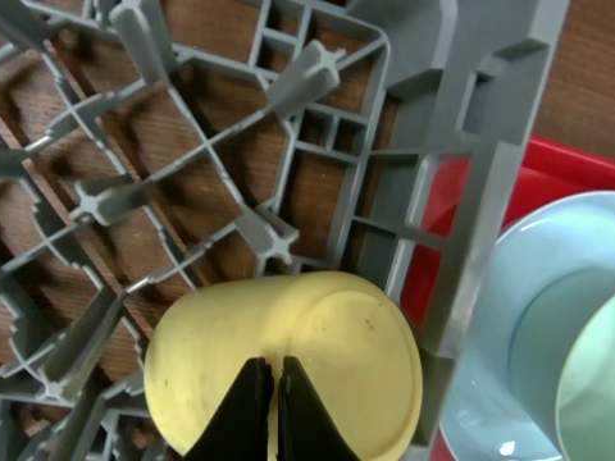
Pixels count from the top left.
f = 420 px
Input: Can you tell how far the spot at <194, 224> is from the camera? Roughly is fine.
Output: 20cm
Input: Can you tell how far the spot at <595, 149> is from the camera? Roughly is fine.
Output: 25cm
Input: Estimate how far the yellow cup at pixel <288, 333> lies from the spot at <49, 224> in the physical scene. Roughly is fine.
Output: 12cm
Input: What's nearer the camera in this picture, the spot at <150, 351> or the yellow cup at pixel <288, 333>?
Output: The yellow cup at pixel <288, 333>
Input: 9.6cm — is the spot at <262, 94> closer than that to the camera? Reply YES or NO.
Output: NO
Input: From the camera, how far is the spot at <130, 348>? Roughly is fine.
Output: 19cm
